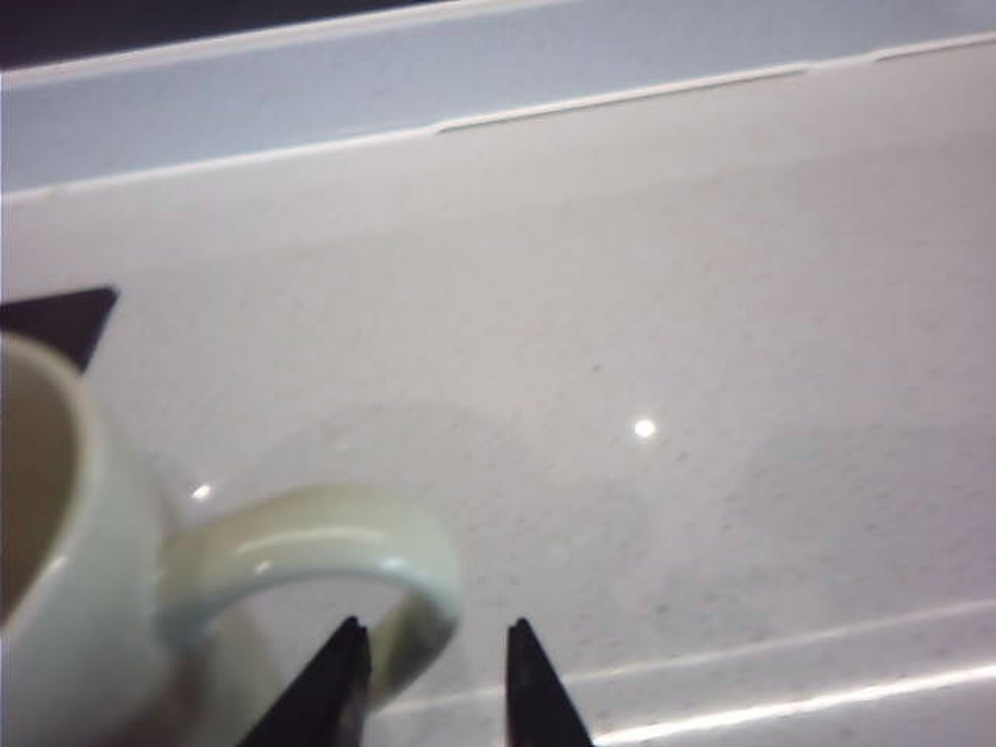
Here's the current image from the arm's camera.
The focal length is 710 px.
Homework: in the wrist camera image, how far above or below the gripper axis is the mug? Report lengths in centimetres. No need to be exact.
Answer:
Up: 1 cm.
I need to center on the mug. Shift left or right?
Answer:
Left.
